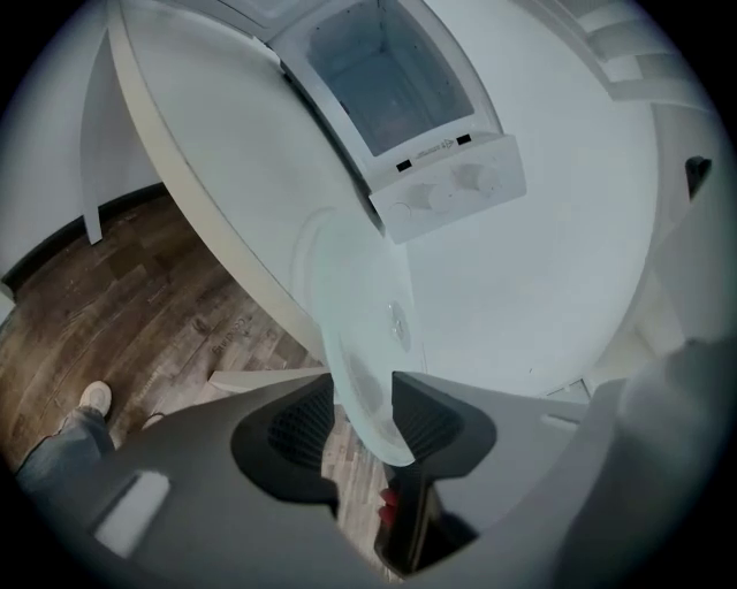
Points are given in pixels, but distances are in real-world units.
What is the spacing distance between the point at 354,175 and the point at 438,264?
0.515 meters

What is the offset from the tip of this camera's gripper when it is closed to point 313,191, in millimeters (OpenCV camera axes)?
(-60, -153, 43)

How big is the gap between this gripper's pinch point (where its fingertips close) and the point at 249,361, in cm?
83.2

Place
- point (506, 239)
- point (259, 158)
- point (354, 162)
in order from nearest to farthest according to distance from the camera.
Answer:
point (259, 158) → point (354, 162) → point (506, 239)

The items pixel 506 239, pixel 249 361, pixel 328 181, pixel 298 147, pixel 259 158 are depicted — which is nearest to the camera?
pixel 259 158

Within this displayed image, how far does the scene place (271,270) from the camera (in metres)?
0.093

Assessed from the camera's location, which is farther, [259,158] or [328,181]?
[328,181]

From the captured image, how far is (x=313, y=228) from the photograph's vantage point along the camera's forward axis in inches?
5.62

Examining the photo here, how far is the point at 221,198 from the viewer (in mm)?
70

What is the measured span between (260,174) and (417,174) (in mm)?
202

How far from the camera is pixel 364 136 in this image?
8.28 inches

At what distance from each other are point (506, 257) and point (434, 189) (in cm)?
61.3

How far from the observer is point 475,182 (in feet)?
0.643

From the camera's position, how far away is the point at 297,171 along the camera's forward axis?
0.136 m

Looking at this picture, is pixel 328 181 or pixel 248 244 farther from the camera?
pixel 328 181

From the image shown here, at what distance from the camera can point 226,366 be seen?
0.578 metres

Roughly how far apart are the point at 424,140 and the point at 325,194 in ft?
0.589

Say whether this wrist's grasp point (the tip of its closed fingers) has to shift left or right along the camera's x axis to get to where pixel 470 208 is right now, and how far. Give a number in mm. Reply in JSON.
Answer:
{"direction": "right", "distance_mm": 150}

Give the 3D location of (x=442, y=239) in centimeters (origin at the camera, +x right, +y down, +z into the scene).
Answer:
(29.2, -20.2, 62.0)

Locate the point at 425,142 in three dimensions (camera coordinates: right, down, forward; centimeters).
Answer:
(8.7, -22.4, 20.3)

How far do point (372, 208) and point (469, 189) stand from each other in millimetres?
167

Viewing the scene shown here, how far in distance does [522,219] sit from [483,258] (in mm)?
226

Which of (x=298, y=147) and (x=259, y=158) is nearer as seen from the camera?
(x=259, y=158)

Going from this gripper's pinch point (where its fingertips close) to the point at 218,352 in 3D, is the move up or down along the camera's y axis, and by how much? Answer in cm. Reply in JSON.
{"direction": "down", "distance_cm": 19.6}

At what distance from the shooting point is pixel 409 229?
265 millimetres

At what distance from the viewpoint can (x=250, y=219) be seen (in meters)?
0.086

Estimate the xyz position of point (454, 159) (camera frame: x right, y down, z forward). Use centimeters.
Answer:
(12.0, -18.3, 18.9)
